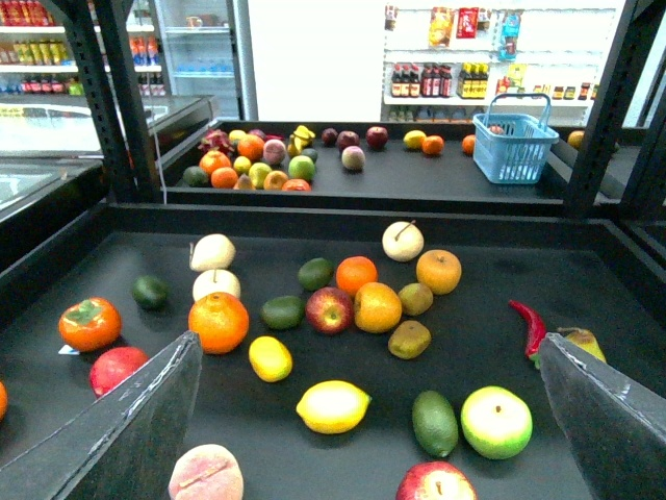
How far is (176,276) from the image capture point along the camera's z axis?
0.89 meters

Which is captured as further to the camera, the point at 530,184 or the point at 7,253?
the point at 530,184

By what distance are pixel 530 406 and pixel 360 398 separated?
256mm

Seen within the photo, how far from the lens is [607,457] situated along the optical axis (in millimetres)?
79

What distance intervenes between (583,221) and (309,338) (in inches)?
28.99

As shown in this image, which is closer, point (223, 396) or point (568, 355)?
point (568, 355)

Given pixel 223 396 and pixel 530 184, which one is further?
pixel 530 184

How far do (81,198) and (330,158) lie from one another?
953mm

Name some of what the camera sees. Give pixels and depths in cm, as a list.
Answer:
- shelf (624, 311): 78.8 cm
- apple (329, 309): 70.2 cm

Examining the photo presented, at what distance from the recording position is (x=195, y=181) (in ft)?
4.56

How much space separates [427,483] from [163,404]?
0.43 m

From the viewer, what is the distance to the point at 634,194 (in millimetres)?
1010

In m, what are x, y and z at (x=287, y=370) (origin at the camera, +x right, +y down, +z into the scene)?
(-0.069, 0.174, 0.626)

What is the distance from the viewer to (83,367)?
65.9cm

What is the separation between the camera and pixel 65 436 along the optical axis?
0.07 meters

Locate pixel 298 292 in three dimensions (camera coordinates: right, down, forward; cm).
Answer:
(-7.1, 7.4, 83.8)

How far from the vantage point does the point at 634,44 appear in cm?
80.5

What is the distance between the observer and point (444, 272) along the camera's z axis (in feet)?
2.66
